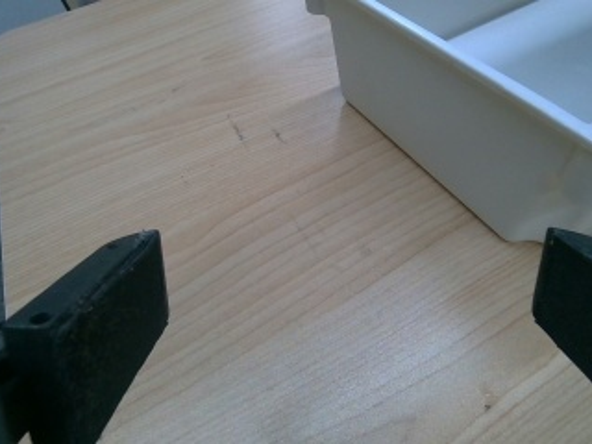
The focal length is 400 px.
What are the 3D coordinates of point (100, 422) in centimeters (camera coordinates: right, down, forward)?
(-3.4, 3.5, 7.0)

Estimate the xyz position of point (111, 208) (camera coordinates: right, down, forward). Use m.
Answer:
(-0.106, -0.008, 0.234)

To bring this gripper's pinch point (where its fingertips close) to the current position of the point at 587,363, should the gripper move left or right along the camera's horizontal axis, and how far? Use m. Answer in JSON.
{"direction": "right", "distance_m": 0.046}

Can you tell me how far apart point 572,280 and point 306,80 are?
0.775ft

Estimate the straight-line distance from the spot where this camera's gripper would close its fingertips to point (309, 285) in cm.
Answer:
7.6

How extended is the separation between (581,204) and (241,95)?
0.721ft

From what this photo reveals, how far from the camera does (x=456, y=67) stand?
14.9cm

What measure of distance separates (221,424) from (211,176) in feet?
0.444

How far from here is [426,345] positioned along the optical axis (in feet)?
0.532

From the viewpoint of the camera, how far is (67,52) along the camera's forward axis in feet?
1.166

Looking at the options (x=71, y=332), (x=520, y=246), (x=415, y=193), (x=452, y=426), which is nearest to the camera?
(x=71, y=332)

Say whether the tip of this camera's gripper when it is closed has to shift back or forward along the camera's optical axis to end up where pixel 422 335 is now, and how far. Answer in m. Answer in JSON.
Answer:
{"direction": "forward", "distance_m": 0.052}

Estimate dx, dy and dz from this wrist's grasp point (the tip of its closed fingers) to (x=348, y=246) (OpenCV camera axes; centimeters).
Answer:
(1.4, 0.5, 8.3)

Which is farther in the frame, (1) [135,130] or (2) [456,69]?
(1) [135,130]

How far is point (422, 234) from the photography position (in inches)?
7.65

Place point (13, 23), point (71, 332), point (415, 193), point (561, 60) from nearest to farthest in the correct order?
point (71, 332) → point (415, 193) → point (561, 60) → point (13, 23)

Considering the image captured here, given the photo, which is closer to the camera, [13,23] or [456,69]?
[456,69]

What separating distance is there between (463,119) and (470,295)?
0.075 metres

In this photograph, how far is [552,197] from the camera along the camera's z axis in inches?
5.56

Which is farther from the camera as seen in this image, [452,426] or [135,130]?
[135,130]

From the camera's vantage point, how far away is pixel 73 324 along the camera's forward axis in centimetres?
6.3

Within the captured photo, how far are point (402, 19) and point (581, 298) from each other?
0.437ft

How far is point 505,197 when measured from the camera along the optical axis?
0.166m

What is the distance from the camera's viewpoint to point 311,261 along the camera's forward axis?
19.4 cm

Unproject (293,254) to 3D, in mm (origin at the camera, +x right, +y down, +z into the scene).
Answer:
(-1, 16, 198)

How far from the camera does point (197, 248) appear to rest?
8.20 inches
